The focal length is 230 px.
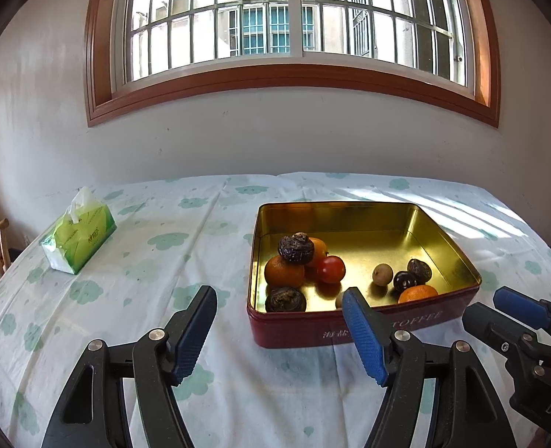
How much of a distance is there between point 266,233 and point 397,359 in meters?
0.266

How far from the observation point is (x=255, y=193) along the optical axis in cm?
44.6

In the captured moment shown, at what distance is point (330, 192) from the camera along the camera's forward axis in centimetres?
44.7

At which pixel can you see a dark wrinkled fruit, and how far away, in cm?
(296, 248), 21.3 cm

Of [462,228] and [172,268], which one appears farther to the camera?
[462,228]

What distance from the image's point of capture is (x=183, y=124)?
1.963 feet

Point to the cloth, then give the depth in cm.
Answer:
(166,245), 30.8 cm

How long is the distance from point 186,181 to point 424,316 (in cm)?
53.5

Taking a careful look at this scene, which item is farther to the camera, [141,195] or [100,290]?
[141,195]

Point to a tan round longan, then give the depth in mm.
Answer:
[382,273], 222 mm

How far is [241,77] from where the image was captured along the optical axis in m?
0.520

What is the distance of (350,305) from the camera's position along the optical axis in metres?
0.100

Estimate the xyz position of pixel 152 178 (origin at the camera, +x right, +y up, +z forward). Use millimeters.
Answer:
(-425, 158, 691)

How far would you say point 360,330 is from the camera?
84mm

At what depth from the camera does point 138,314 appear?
0.200m

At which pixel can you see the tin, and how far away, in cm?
(308,330), 15.9 cm

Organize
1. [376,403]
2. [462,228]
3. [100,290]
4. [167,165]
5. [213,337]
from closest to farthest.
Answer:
[376,403], [213,337], [100,290], [462,228], [167,165]

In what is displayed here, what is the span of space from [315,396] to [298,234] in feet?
0.494

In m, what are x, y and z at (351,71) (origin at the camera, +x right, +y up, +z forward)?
(0.202, 0.415, 0.487)

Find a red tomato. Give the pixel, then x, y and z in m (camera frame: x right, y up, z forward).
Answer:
[331, 269], at (0.058, -0.048, 0.228)

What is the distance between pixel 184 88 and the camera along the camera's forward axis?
0.533 m
